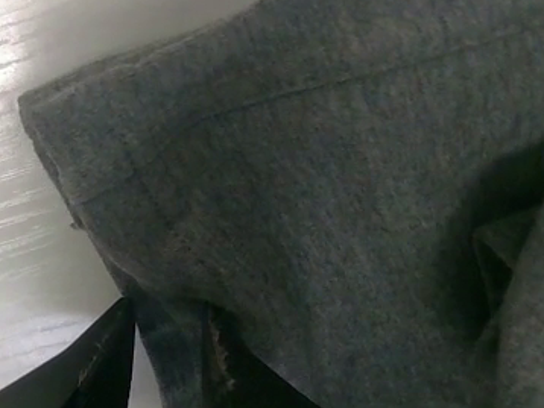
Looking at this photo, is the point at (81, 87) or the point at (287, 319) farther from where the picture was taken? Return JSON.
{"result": "point at (287, 319)"}
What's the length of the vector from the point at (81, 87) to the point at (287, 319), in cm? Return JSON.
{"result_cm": 7.1}
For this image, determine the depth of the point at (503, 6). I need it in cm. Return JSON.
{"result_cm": 12.9}
